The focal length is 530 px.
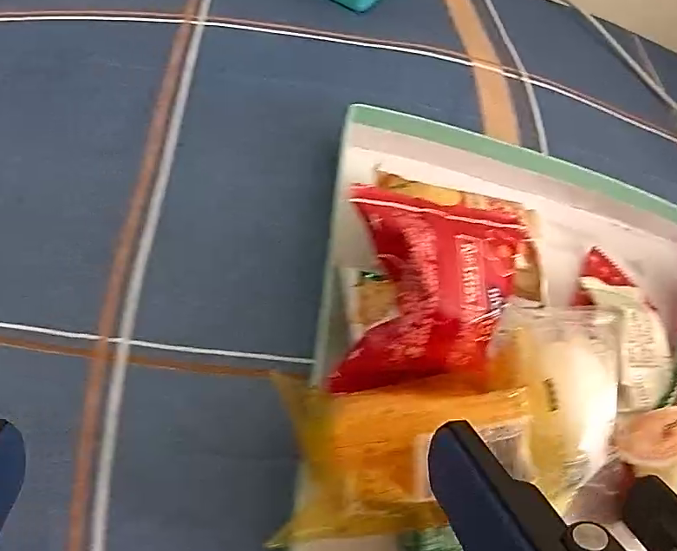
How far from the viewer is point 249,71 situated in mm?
304

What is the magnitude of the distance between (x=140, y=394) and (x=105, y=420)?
0.019 metres

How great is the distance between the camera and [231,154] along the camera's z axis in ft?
0.898

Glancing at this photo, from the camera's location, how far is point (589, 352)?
205 mm

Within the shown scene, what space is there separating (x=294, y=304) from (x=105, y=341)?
8.7 centimetres

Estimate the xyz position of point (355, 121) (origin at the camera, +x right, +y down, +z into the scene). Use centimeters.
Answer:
(1.1, -8.2, 27.9)

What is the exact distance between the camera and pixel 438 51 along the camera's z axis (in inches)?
14.03

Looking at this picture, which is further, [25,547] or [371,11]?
[371,11]

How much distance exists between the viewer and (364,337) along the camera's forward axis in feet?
0.631

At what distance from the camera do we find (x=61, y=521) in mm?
175

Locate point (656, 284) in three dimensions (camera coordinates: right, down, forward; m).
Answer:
(0.216, 0.005, 0.311)

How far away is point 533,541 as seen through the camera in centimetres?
7.4

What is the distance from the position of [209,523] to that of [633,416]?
20.2 centimetres

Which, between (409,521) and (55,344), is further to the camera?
(55,344)

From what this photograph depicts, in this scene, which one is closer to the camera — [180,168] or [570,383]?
[570,383]

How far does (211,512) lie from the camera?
194 millimetres

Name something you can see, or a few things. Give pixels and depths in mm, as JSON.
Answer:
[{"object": "quilted blue plaid cloth", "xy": [18, 168], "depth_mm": 241}]

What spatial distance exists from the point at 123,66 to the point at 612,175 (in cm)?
33.8
